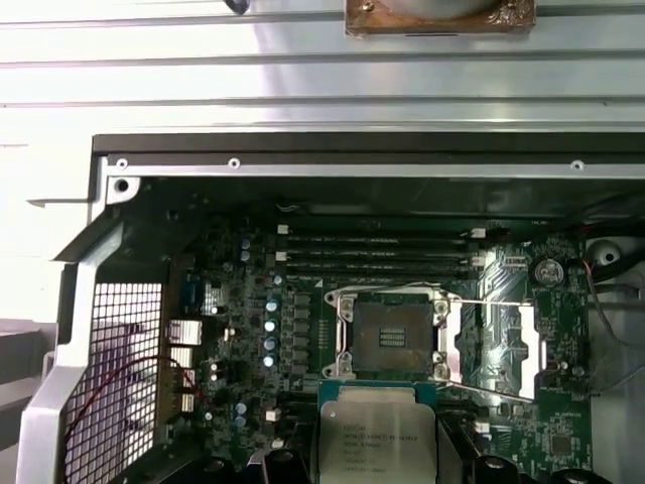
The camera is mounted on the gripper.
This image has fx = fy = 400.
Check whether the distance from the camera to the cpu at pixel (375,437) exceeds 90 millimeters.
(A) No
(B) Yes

B

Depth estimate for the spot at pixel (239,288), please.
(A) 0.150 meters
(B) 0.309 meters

B

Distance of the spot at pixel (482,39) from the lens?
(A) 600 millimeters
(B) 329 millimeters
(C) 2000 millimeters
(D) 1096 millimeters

B

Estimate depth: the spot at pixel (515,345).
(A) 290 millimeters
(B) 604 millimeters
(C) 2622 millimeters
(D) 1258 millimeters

A

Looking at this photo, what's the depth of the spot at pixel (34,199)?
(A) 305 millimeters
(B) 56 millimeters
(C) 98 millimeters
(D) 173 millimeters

D

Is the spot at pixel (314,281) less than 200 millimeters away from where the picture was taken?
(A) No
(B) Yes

A

